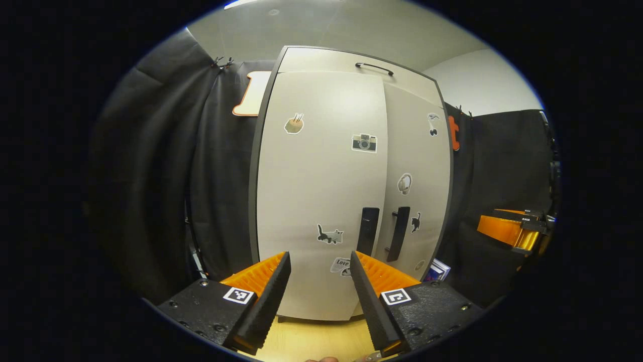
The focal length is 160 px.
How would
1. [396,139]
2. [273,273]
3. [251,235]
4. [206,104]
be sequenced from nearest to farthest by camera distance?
1. [273,273]
2. [251,235]
3. [396,139]
4. [206,104]

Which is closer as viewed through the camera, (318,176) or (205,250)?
(318,176)

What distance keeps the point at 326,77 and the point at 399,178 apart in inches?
12.20

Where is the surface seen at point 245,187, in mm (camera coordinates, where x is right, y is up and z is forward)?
(-341, -18, 667)

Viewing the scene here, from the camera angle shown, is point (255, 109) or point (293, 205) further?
point (255, 109)

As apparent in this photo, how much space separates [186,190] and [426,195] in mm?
905

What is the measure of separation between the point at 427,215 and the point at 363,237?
0.700 feet

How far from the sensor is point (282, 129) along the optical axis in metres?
0.28

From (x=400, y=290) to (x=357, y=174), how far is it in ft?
0.82

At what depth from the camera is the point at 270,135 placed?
285mm

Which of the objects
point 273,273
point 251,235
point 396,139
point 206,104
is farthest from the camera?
point 206,104

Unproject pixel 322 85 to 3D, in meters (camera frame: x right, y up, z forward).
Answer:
(0.004, 0.244, 0.289)

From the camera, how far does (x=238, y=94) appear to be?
0.62 metres

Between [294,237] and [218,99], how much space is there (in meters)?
0.83

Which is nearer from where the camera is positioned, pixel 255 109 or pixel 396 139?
pixel 396 139

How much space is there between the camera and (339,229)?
0.29m

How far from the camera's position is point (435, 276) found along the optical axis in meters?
0.40

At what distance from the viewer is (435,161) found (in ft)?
1.14

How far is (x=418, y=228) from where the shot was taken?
35.2 centimetres

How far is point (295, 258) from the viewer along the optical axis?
290 millimetres

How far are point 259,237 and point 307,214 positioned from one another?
0.11m

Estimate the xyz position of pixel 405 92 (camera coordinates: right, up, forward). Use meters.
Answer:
(0.229, 0.281, 0.327)

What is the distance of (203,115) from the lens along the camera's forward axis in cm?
55.8
